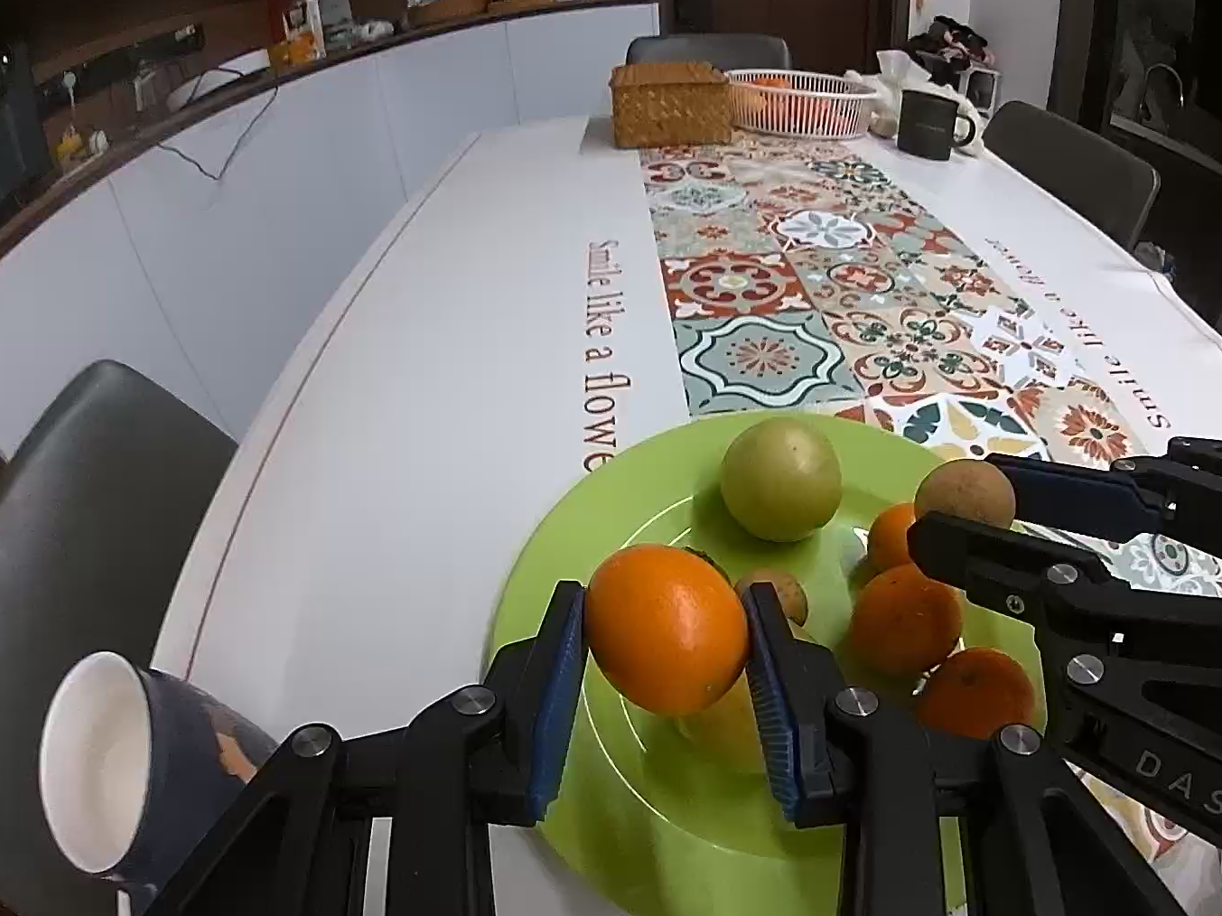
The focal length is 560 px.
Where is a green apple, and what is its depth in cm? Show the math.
Location: (781, 481)
Opposite edges: (740, 432), (821, 527)
Size in pixels = √((821 − 740)² + (527 − 432)²) = 125 px
True size ≈ 4.8 cm
Distance = focal length × true size ÷ size in pixels = 560 × 4.8 ÷ 125 = 21.5 cm
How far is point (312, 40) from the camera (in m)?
0.95
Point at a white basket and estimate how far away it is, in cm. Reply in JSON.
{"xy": [800, 99], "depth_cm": 63.5}
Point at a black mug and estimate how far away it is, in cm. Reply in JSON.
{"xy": [931, 122], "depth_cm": 61.5}
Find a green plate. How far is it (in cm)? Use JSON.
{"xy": [670, 863], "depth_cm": 13.4}
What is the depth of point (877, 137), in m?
0.73
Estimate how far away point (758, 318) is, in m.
0.35
